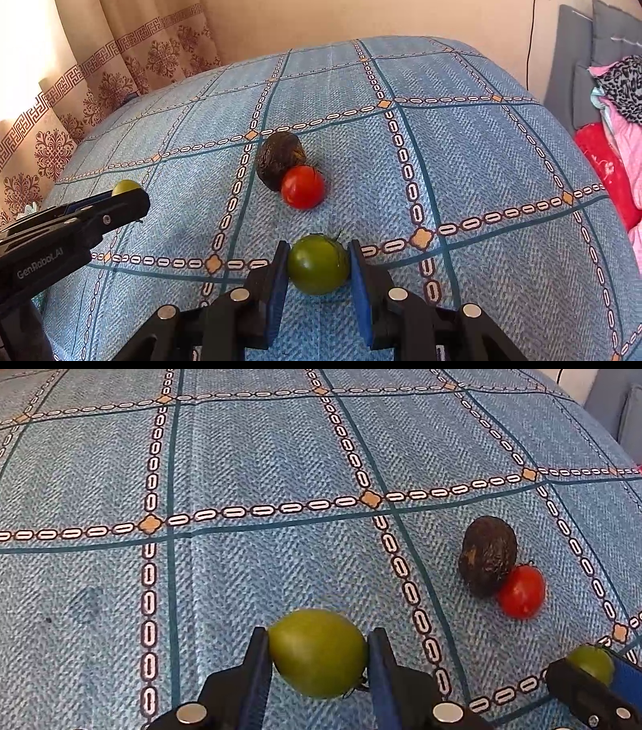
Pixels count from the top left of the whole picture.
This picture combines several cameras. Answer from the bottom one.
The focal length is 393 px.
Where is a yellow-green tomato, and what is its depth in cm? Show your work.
Pixel: (319, 652)
Edge pixels: (292, 611), (347, 692)
Size in the image = sqrt((347 - 292)**2 + (692 - 611)**2) = 98 px
Actual size ~ 2.9 cm
Depth = focal length * actual size / size in the image = 393 * 2.9 / 98 = 11.6 cm
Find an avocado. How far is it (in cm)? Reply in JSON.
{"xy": [487, 555], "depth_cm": 17.5}
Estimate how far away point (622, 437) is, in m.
1.074
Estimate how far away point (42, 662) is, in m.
0.142
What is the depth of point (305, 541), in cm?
20.6
